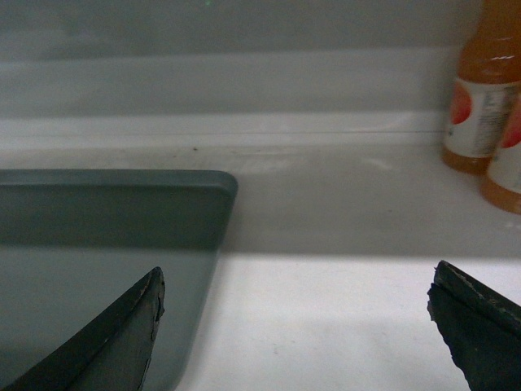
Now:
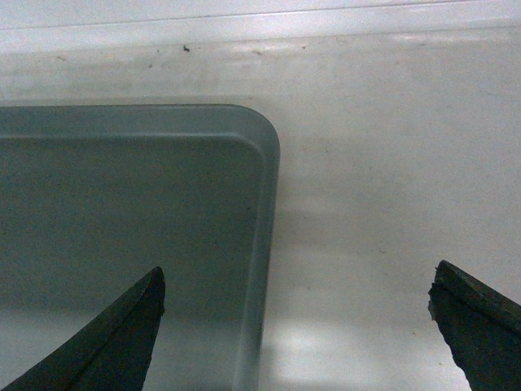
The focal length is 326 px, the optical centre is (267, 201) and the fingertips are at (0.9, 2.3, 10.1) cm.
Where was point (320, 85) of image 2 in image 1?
[264, 167]
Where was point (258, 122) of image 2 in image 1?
[229, 178]
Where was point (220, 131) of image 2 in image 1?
[210, 183]
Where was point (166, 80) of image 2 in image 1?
[182, 163]
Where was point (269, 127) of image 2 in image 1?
[234, 180]
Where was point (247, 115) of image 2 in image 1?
[224, 176]
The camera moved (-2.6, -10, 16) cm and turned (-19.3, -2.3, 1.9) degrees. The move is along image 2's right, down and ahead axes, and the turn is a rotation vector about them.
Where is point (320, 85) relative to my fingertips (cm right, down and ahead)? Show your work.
Match in image 1: (264, 167)
Lens distortion: small
Without the rotation = (264, 167) rotated by (19.3, 2.3, -1.9) degrees = (274, 47)
Disparity in x = 274 - 320 = -46 px
Pixels from centre = 274 - 267 = 7 px
Depth = (focal length * move right - pixels from centre * move ahead) / disparity = (326 * (-2.6) - 7 * 16) / (-46) = (-847.6 - 112) / (-46) = -959.6 / (-46) = 20.9 cm
Right of the camera = (x - centre x) * depth / focal length = (320 - 267) * 20.9 / 326 = 3.4 cm
Down from the camera = (y - centre y) * depth / focal length = (85 - 201) * 20.9 / 326 = -7.4 cm
From the fingertips = (right, down, depth) - fingertips = (3.4, -7.4, 20.9) - (0.9, 2.3, 10.1) = (2.5, -9.7, 10.8) cm
Would closing now pinch that exact spot? no
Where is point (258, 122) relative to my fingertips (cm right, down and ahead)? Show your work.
Match in image 1: (229, 178)
Lens distortion: small
Without the rotation = (229, 178) rotated by (19.3, 2.3, -1.9) degrees = (237, 62)
Disparity in y = 62 - 122 = -60 px
Pixels from centre = 62 - 201 = -139 px
Depth = (focal length * move down - pixels from centre * move ahead) / disparity = (326 * (-10) - (-139) * 16) / (-60) = (-3260 - (-2224)) / (-60) = -1036 / (-60) = 17.3 cm
Right of the camera = (x - centre x) * depth / focal length = (258 - 267) * 17.3 / 326 = -0.5 cm
Down from the camera = (y - centre y) * depth / focal length = (122 - 201) * 17.3 / 326 = -4.2 cm
From the fingertips = (right, down, depth) - fingertips = (-0.5, -4.2, 17.3) - (0.9, 2.3, 10.1) = (-1.4, -6.5, 7.2) cm
Would closing now pinch that exact spot? no
